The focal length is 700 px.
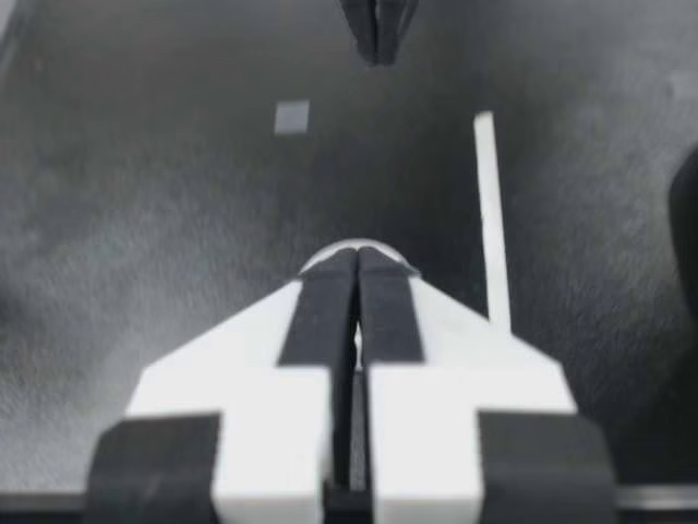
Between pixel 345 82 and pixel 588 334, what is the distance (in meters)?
0.19

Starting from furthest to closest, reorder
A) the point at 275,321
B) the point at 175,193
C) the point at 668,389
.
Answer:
the point at 175,193
the point at 668,389
the point at 275,321

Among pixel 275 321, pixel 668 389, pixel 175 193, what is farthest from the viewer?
pixel 175 193

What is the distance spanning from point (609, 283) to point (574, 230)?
0.03 m

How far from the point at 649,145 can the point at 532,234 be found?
77 mm

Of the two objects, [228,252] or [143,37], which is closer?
[228,252]

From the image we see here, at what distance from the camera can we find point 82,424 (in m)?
0.30

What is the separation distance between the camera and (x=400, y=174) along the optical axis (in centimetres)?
34.6

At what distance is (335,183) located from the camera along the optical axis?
349 millimetres

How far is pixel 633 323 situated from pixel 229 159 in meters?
0.21

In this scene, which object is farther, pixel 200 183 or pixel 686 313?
pixel 200 183

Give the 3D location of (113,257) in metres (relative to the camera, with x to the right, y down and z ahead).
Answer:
(-0.115, -0.007, 0.345)

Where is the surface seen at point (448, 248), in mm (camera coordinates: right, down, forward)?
(47, -11, 320)

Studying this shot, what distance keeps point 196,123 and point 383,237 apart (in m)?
0.13

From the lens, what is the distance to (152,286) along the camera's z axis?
1.089 feet

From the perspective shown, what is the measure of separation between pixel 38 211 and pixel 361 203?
173 millimetres

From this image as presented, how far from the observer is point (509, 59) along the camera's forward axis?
0.38 metres

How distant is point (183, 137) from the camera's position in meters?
0.38

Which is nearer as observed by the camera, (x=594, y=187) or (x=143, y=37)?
(x=594, y=187)

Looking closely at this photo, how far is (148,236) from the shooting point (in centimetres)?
34.8

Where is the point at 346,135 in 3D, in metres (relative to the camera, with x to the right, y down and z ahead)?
(0.000, -0.071, 0.364)

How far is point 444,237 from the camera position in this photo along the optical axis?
32.3cm

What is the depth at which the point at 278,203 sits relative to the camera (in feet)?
1.14
